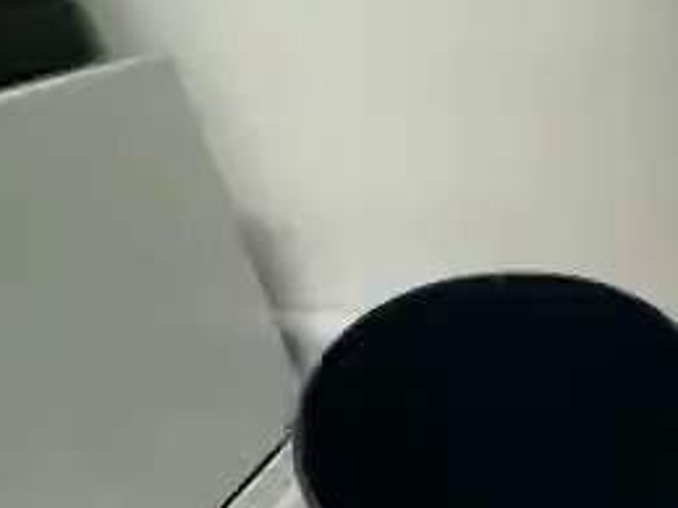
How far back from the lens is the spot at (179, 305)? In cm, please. 46.0 centimeters
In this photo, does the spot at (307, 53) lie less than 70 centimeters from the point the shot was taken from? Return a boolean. true
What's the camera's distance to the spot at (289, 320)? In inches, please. 24.3 inches
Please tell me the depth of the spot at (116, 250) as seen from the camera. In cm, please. 43.1 centimeters
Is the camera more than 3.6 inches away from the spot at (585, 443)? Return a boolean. true
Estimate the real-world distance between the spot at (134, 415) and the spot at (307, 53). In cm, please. 27.5 centimeters
